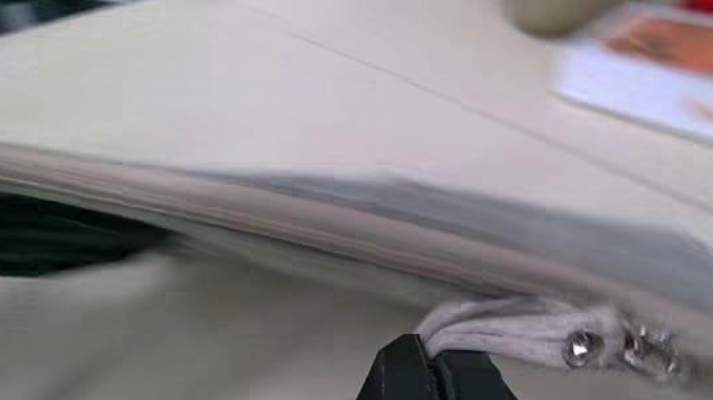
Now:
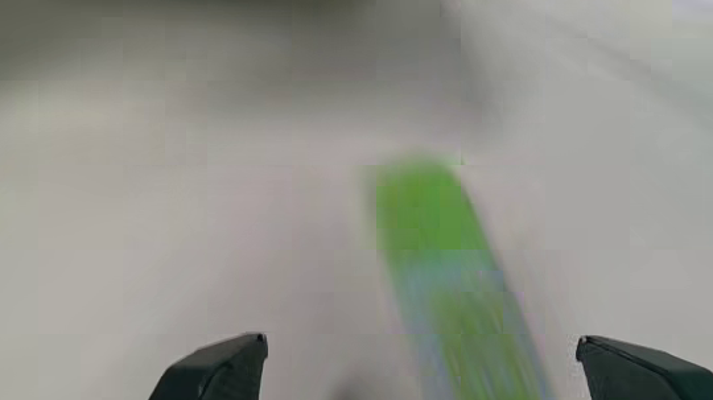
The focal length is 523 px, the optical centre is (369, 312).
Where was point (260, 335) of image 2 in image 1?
on the gripper
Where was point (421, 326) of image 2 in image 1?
out of view
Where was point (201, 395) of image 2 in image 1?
on the gripper
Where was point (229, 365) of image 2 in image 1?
on the gripper
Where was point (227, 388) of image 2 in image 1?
on the gripper
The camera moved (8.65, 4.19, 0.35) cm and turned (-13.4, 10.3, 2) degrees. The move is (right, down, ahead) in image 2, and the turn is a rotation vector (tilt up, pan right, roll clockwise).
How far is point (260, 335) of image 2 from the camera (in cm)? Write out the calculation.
Same point in image 1: it moves with the camera, so can't triangulate
Depth by eye: about 10.5 cm
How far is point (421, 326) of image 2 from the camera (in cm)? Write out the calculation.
Same point in image 1: out of view, so can't triangulate
Depth by eye: about 13.4 cm
